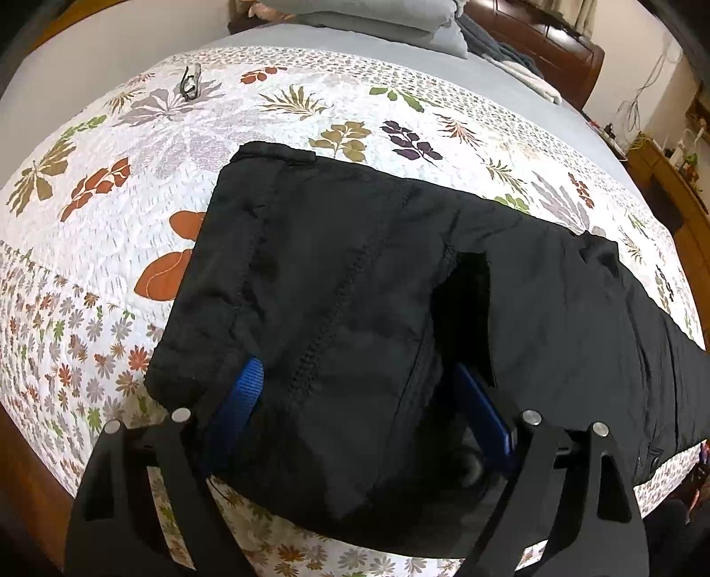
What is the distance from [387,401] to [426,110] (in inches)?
15.02

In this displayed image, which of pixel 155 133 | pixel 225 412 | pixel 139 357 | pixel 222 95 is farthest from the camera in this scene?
pixel 222 95

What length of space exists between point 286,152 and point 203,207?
0.073 metres

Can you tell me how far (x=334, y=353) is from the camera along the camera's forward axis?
0.108m

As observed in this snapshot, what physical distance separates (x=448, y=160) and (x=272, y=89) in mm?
242

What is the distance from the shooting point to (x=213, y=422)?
6.8cm

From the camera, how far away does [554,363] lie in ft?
0.418

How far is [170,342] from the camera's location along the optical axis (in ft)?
0.343

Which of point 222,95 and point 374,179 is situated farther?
point 222,95

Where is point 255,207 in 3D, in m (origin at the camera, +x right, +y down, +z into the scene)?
(-0.047, -0.040, 0.120)

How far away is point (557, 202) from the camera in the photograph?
0.949ft

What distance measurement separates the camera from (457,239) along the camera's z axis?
14.0 centimetres

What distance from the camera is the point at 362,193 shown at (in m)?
0.131

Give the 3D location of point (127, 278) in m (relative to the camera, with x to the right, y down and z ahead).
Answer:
(-0.138, -0.009, 0.123)

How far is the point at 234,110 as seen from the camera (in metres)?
0.233

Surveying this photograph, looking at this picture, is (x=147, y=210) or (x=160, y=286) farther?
(x=147, y=210)

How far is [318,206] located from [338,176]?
2.2cm

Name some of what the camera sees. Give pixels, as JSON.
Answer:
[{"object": "floral quilted bed", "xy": [111, 231]}]
